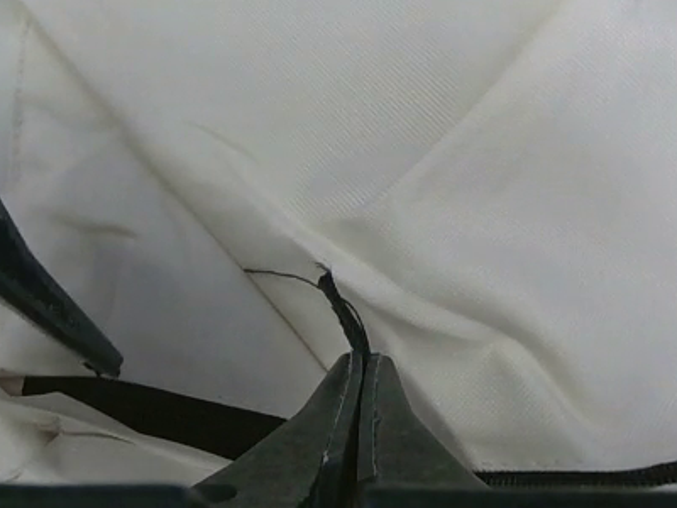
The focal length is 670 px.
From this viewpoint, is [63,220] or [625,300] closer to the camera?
[625,300]

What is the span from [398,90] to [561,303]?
2.64 inches

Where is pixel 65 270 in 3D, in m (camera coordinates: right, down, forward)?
(-0.079, 0.005, 0.198)

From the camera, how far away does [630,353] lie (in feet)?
0.498

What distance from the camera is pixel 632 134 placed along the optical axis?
162 millimetres

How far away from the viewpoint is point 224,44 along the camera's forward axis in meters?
0.190

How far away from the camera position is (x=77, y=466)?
0.606 ft

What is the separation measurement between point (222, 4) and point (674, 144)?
5.01 inches

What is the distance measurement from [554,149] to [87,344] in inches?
4.54

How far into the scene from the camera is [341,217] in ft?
0.543

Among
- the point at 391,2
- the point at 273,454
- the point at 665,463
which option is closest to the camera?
the point at 273,454

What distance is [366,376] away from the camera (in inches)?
4.95

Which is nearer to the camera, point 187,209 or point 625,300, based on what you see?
point 625,300

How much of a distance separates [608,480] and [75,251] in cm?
15.6

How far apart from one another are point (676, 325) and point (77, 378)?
0.158m

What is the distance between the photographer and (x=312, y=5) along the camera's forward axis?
0.607 feet

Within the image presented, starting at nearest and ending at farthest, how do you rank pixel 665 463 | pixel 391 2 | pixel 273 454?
pixel 273 454
pixel 665 463
pixel 391 2

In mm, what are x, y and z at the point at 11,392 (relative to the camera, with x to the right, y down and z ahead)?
(-92, 39, 193)

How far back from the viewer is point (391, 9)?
179 millimetres

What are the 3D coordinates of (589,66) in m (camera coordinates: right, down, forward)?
(0.063, -0.046, 0.163)

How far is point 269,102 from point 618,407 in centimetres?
11.7

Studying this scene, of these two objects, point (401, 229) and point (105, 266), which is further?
point (105, 266)

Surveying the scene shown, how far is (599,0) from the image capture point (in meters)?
0.165
